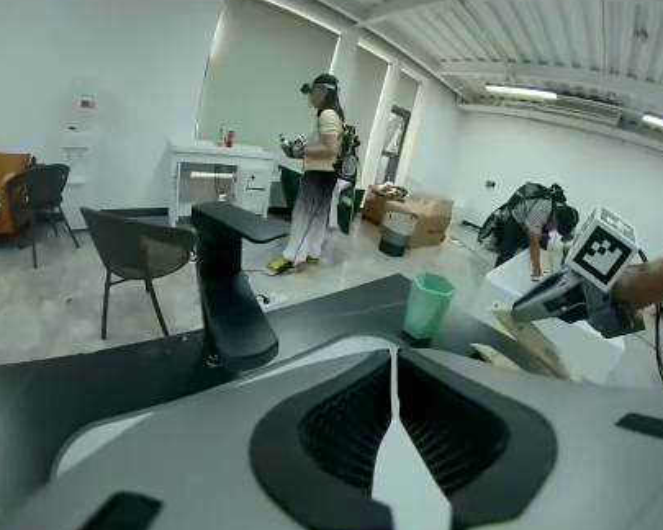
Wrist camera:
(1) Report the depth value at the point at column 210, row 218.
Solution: 0.22 m
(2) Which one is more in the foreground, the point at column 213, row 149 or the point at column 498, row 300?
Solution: the point at column 498, row 300
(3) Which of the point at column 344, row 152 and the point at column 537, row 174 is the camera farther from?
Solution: the point at column 537, row 174
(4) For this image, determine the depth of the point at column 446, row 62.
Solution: 3.02 m
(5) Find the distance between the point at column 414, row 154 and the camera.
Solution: 4.15 m
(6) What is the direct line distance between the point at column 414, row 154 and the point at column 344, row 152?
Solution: 3.16 m
